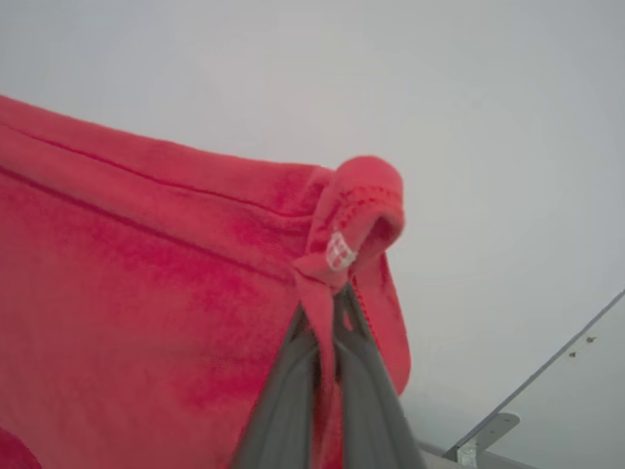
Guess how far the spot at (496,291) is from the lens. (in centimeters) The spot at (496,291) sits about 39.2 centimeters away.
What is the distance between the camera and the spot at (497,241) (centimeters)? 35.8 centimeters.
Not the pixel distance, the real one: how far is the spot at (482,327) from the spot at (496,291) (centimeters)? Best guess: 6.4 centimeters.
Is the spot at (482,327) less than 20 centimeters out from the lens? No
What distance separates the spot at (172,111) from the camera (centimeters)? 36.6 centimeters.
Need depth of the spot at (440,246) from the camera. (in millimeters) Looks like 377 millimeters.
